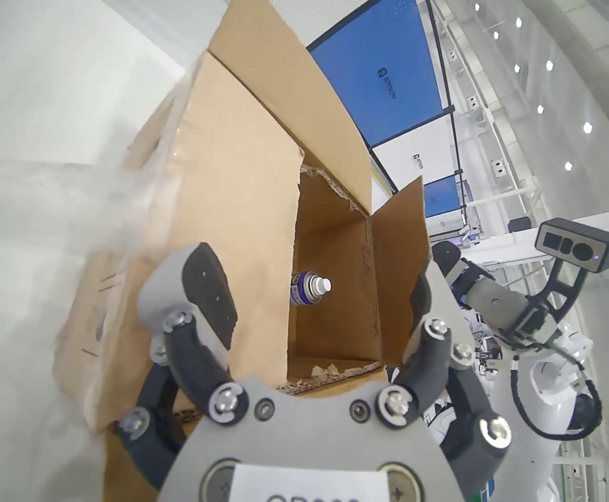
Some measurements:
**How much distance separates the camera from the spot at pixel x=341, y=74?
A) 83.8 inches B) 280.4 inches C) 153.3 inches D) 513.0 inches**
A

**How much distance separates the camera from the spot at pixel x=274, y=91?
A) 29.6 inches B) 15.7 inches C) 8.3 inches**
C

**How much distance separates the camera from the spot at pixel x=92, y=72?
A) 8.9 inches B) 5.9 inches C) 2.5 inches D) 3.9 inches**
A

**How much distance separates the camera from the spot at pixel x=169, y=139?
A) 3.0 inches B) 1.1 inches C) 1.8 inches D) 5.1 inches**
D

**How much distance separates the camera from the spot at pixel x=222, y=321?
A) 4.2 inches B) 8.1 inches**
A

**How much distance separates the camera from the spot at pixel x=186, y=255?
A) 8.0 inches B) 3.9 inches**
B

